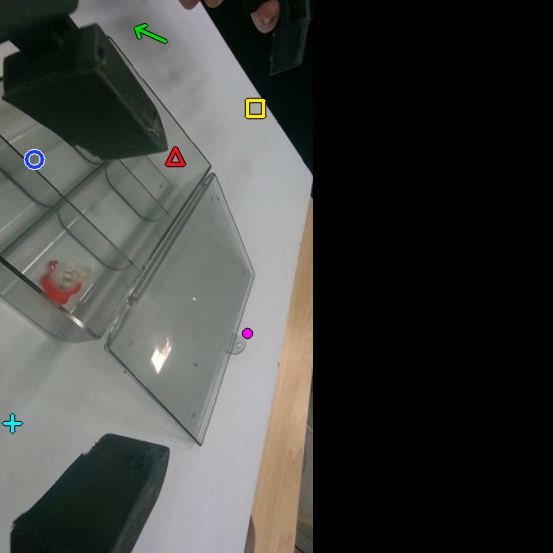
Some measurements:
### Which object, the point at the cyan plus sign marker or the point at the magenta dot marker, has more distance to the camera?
the point at the magenta dot marker

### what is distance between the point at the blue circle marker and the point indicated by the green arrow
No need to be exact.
233 millimetres

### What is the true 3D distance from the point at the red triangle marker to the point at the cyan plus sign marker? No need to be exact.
228 millimetres

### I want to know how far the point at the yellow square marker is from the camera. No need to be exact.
448 millimetres

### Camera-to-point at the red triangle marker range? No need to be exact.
249 millimetres

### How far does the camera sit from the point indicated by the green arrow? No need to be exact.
309 millimetres

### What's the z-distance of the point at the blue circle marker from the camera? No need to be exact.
193 millimetres

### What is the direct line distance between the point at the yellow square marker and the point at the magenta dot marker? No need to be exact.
369 millimetres

